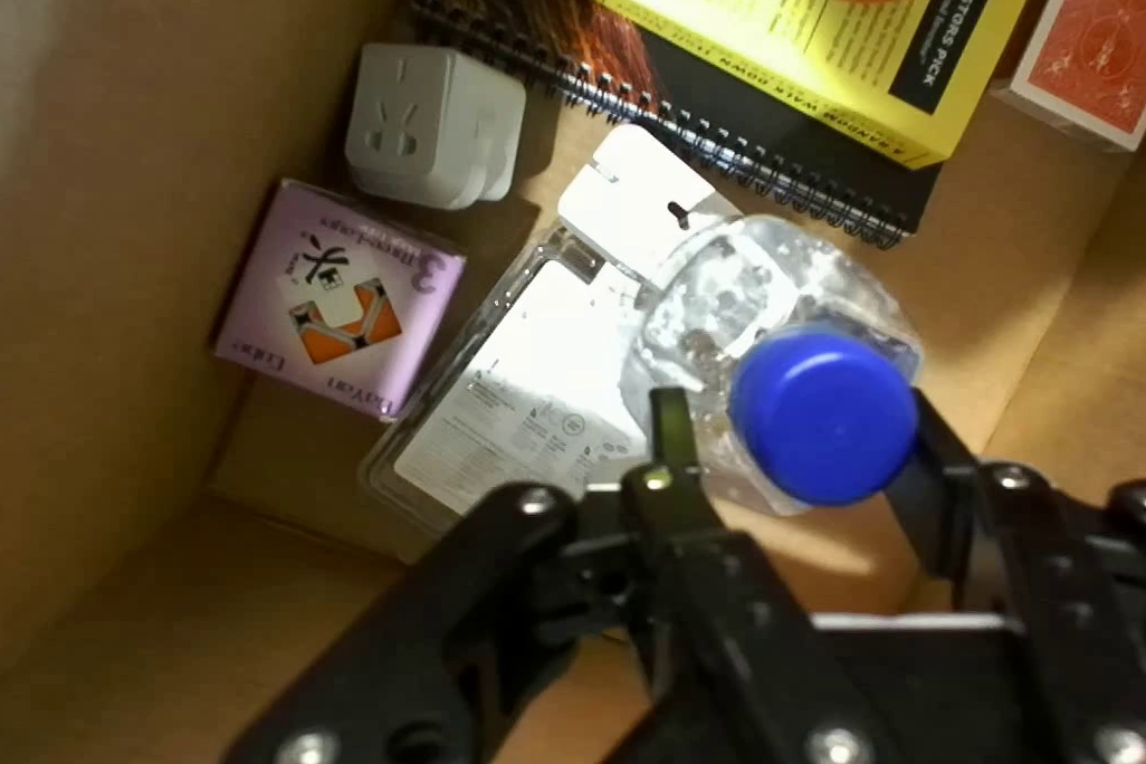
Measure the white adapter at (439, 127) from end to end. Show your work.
True size ≈ 5.5 cm
Edges: (352, 111), (518, 142)
Apparent size = √((518 - 352)² + (142 - 111)²) = 169 px
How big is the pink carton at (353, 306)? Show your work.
True size ≈ 6.1 cm
Edges: (246, 262), (432, 339)
Apparent size = √((432 - 246)² + (339 - 262)²) = 201 px
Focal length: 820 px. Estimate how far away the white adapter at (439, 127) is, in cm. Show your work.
Distance = focal length × true size / apparent size = 820 × 5.5 / 169 = 26.7 cm
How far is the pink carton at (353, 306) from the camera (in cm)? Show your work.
Distance = focal length × true size / apparent size = 820 × 6.1 / 201 = 24.9 cm
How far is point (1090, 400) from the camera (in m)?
0.319
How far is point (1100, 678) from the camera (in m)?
0.077
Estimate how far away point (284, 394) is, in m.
0.319
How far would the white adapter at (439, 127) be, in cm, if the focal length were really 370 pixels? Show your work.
Distance = focal length × true size / apparent size = 370 × 5.5 / 169 = 12.0 cm
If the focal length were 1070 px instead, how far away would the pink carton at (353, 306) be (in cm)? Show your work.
Distance = focal length × true size / apparent size = 1070 × 6.1 / 201 = 32.5 cm
